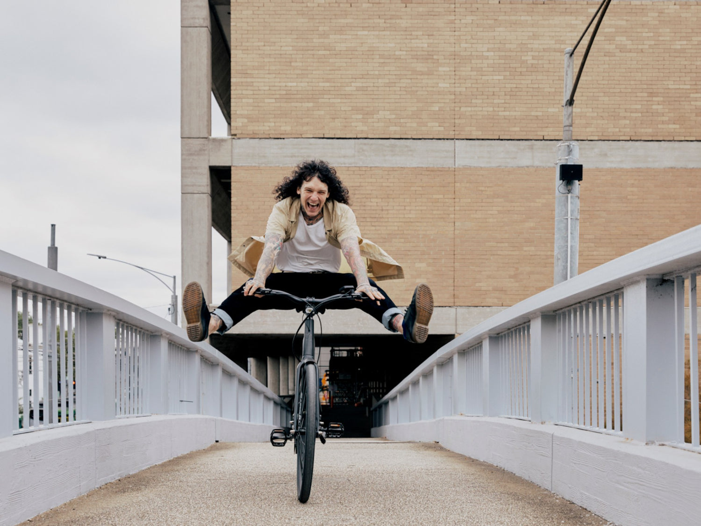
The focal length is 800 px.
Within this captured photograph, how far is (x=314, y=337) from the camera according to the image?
5.44m

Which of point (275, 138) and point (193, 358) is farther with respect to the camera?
point (275, 138)

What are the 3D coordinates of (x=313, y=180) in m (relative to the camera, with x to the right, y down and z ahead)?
(-0.26, -0.59, 5.69)

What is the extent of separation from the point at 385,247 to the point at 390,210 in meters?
1.08

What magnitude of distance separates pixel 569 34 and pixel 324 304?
19816 millimetres

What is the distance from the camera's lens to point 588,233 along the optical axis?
22.7m

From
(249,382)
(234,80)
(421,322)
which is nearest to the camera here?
(421,322)

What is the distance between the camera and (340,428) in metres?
5.39

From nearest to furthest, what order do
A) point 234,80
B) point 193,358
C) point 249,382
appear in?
point 193,358, point 249,382, point 234,80

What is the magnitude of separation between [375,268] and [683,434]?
3.11 m

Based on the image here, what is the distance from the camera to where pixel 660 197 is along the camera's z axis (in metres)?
22.8

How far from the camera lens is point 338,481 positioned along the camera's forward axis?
588 centimetres

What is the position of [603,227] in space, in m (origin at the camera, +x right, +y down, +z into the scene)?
(7.14, -0.99, 22.70)

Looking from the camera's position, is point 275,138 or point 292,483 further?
point 275,138

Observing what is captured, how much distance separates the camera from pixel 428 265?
22656 mm

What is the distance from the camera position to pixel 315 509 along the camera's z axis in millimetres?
4645

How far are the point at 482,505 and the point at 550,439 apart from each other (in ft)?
2.54

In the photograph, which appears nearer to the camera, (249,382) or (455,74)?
(249,382)

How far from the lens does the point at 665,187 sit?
74.9 feet

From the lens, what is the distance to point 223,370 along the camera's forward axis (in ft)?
44.6

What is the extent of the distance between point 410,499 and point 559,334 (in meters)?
1.69

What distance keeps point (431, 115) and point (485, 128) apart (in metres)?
1.58

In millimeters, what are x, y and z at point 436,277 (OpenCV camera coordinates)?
(2411, 420, 22625)
